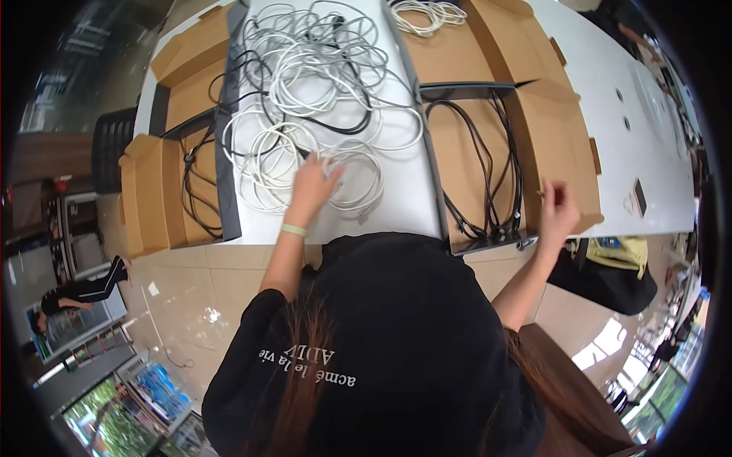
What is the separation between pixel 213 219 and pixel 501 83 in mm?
791

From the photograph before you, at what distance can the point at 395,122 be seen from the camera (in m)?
0.472

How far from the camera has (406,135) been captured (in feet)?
1.570

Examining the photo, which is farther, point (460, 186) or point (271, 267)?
point (460, 186)

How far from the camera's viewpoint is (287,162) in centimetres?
50.0

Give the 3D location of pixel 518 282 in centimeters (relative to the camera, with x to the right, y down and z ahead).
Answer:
(25.4, 7.6, 30.7)

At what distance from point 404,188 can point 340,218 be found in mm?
154

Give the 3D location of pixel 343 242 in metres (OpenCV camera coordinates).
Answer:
(-0.033, 0.016, 0.472)

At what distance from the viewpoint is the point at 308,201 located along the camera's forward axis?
0.390m

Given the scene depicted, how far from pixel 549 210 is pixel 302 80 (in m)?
0.582

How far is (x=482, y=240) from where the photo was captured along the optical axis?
0.484m

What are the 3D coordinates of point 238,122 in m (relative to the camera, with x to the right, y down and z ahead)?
(-0.321, -0.299, 0.507)

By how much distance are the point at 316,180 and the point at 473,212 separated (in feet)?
1.148

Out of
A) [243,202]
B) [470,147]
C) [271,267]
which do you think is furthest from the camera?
[243,202]

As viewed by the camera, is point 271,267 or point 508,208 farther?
point 508,208

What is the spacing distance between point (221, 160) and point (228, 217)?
0.151 m

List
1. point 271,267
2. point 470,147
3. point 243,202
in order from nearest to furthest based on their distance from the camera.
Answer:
point 271,267 → point 470,147 → point 243,202

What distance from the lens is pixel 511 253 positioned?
3.565 ft

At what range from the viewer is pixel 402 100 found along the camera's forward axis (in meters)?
0.459

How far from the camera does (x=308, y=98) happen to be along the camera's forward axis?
0.482 m

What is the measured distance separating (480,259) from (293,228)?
1056mm

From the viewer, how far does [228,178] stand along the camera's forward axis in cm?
52.2

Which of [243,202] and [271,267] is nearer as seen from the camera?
[271,267]
